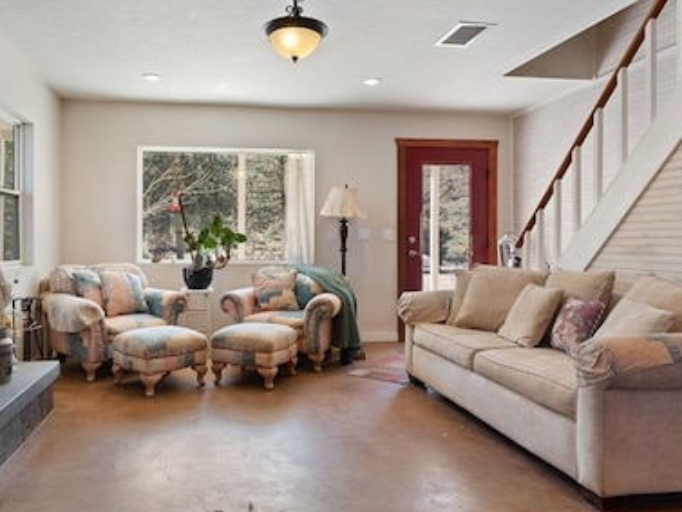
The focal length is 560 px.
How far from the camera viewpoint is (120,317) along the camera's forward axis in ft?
14.2

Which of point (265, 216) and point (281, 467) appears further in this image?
point (265, 216)

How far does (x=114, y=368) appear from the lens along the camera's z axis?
3.85 metres

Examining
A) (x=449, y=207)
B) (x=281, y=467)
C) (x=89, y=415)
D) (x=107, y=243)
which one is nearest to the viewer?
(x=281, y=467)

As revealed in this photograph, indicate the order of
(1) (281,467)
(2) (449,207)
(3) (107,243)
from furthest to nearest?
(2) (449,207)
(3) (107,243)
(1) (281,467)

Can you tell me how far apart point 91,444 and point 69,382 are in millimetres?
1374

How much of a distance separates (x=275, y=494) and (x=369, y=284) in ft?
12.6

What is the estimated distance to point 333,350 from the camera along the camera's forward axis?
5.11 m

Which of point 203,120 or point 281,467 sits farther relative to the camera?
point 203,120

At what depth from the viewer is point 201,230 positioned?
5232mm

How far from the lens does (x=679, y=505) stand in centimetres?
243

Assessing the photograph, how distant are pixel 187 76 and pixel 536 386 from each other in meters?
3.54

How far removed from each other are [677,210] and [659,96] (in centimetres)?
184

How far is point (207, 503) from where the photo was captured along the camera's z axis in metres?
2.18

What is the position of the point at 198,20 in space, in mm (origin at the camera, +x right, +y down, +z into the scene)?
(-891, -1454, 3361)

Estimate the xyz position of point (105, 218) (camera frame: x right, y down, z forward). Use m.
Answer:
(-2.36, -0.38, 5.31)

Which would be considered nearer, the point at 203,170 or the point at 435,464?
the point at 435,464

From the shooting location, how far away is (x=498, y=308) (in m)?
3.81

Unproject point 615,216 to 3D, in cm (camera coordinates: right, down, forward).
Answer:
(161, -24, 354)

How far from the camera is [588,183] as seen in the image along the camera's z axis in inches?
201

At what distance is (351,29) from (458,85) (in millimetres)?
1769

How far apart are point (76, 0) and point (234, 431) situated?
8.49 ft

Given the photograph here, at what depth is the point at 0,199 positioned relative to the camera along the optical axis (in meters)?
3.98
